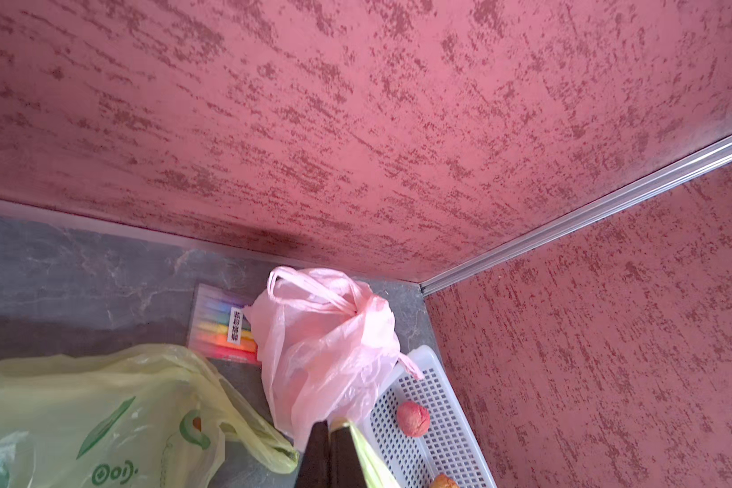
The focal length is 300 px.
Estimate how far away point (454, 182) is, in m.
0.48
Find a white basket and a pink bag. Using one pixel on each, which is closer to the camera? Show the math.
White basket: at (446, 452), depth ≈ 60.7 cm
Pink bag: at (321, 324), depth ≈ 40.8 cm
Depths: 40.8 < 60.7
Closer: pink bag
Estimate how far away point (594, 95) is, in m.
0.37
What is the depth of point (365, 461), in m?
0.09
